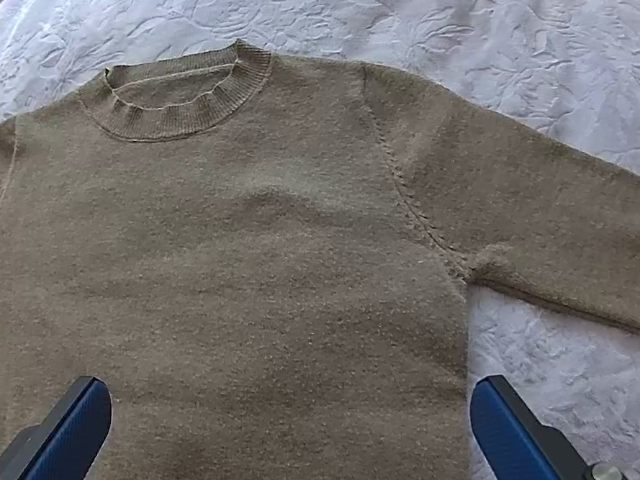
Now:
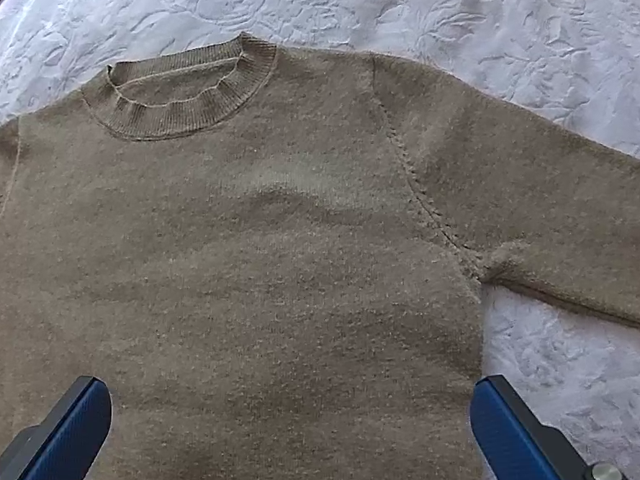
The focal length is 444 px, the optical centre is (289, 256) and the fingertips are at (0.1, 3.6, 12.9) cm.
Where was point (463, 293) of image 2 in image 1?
[449, 293]
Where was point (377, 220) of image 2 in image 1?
[366, 222]
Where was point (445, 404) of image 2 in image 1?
[432, 398]
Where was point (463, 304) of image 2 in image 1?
[449, 302]
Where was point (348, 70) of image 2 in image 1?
[339, 79]
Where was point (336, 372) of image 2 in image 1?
[326, 367]
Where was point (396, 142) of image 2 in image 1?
[385, 148]
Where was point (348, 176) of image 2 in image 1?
[338, 180]
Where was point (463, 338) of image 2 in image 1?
[449, 335]
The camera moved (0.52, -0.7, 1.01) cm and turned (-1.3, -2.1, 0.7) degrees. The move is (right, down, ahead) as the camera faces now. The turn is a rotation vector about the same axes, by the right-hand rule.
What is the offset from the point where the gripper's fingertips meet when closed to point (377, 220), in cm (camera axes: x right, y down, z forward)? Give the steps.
Same point in image 1: (366, 222)
Lens distortion: small
Without the rotation = (366, 222) rotated by (1.3, 2.1, -0.7) degrees = (383, 211)
Shift in y = 211 − 220 = -9 px, too small to triangulate
Estimated depth ≈ 28.6 cm
Right of the camera = (x − centre x) × depth ÷ focal length = (377 − 289) × 28.6 ÷ 444 = 5.7 cm
Down from the camera = (y − centre y) × depth ÷ focal length = (220 − 256) × 28.6 ÷ 444 = -2.3 cm
Offset = (right, down, depth) − fingertips = (5.7, -2.3, 28.6) − (0.1, 3.6, 12.9) = (5.6, -5.9, 15.7) cm
Between the fingers? no
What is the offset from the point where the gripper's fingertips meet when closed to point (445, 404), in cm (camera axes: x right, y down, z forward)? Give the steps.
Same point in image 1: (432, 398)
Lens distortion: too large to triangulate
Estimated depth ≈ 23.8 cm
Right of the camera ≈ 9.2 cm
Down from the camera ≈ 8.7 cm
Offset = (right, down, depth) − fingertips = (9.2, 8.7, 23.8) − (0.1, 3.6, 12.9) = (9.1, 5.1, 10.9) cm
Between the fingers? no
